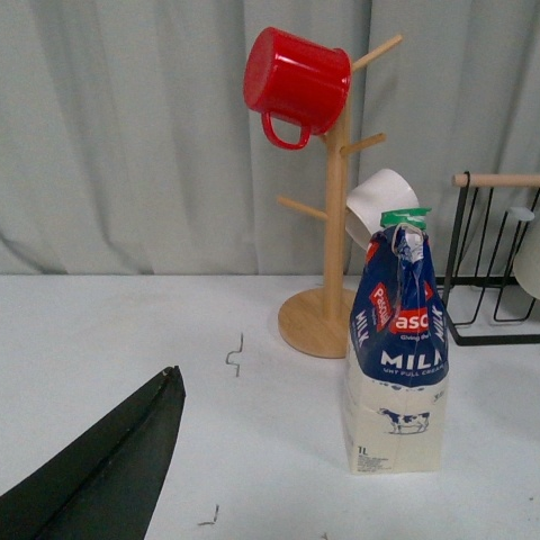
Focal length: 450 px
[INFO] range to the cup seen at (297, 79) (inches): 14
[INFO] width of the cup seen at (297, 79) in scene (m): 0.09
